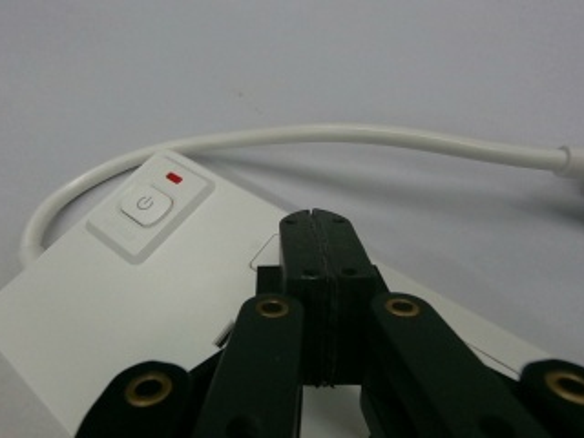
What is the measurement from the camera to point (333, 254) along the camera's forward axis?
8.6 cm

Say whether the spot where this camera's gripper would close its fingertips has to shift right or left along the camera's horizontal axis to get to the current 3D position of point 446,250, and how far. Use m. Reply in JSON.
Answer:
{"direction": "right", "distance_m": 0.051}

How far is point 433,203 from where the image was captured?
15.6 cm

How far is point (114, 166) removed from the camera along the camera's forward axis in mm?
176

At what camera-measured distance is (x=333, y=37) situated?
225 millimetres

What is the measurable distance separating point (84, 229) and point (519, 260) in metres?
0.150

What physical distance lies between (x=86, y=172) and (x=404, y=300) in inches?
6.09

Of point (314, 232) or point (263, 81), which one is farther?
point (263, 81)

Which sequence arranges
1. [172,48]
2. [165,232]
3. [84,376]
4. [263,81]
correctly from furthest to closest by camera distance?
[172,48]
[263,81]
[165,232]
[84,376]

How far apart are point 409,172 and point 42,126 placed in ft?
0.615

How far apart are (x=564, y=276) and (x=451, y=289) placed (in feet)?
0.123

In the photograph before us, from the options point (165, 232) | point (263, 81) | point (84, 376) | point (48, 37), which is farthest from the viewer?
point (48, 37)

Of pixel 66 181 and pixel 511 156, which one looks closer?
pixel 511 156

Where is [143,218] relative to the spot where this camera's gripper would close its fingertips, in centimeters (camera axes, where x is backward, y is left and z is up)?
(-1.7, 5.4, 0.7)

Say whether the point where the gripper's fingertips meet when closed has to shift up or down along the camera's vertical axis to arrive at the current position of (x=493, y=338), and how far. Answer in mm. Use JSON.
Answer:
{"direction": "down", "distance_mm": 24}

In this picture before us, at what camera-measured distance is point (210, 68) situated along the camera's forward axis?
22.0 cm

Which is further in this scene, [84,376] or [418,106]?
[418,106]

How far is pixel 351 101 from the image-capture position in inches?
7.63

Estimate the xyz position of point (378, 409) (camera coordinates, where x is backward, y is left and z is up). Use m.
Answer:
(-0.070, -0.015, -0.033)

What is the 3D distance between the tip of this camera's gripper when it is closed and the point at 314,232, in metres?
0.018

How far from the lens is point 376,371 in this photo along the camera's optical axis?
0.234 ft

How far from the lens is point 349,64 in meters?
0.210

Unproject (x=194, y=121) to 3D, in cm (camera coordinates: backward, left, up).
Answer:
(-19.6, 4.9, 4.9)

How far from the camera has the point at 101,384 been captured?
103 mm

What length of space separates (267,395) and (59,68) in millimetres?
256

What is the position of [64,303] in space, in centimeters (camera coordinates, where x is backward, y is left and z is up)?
(-11.7, 6.9, -2.6)

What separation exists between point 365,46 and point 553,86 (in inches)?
3.65
